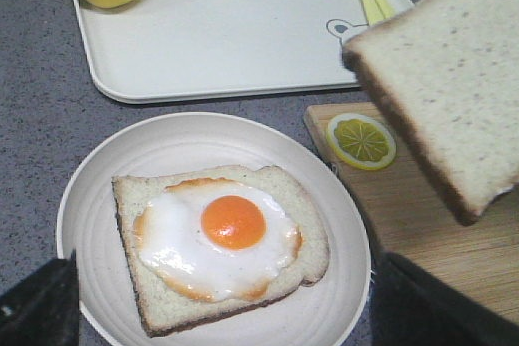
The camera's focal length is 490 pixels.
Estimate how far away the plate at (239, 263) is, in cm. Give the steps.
True size ≈ 19.5 cm
Edge pixels: (71, 179), (356, 321)
Apparent size = √((356 − 71)² + (321 − 179)²) = 318 px
Depth = focal length × true size / apparent size = 490 × 19.5 / 318 = 30.0 cm
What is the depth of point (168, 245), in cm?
29.7
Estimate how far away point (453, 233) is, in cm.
37.7
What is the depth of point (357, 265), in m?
0.33
